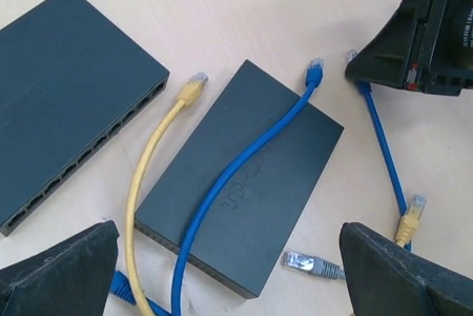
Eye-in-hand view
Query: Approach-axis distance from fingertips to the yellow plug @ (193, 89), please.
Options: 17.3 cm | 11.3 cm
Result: 17.3 cm
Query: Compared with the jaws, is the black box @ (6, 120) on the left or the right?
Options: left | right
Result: left
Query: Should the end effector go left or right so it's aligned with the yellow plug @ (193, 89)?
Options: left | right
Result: left
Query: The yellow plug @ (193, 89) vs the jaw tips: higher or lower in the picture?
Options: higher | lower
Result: higher
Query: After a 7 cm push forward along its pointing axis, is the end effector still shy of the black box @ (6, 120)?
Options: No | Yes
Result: Yes
